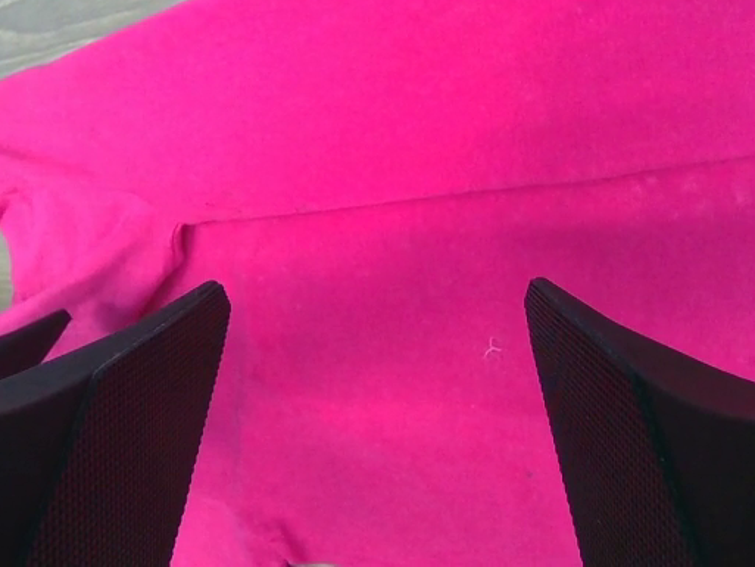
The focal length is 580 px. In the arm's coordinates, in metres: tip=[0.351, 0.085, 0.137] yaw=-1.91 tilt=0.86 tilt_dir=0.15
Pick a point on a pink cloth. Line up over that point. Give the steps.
Pink cloth: at (576, 72)
Spot straight below the gripper: (516, 226)
Error right in the image ≈ 0.024 m
Error up in the image ≈ 0.064 m
Image right, in the arm's axes = (cos(yaw), sin(yaw)) = (cos(-1.91), sin(-1.91)) = (-0.333, -0.943)
Image up, in the arm's axes = (-sin(yaw), cos(yaw)) = (0.943, -0.333)
Move = error right × image right + error up × image up = 0.024 × (-0.333, -0.943) + 0.064 × (0.943, -0.333) = (0.052, -0.044) m
Goal = tip + move = (0.351, 0.085) + (0.052, -0.044) = (0.403, 0.041) m
Length of the move = √(0.052² + (-0.044)²) = 0.068 m
Lined up before moving (within 0.02 m)? 0.068 ≥ 0.02, so no
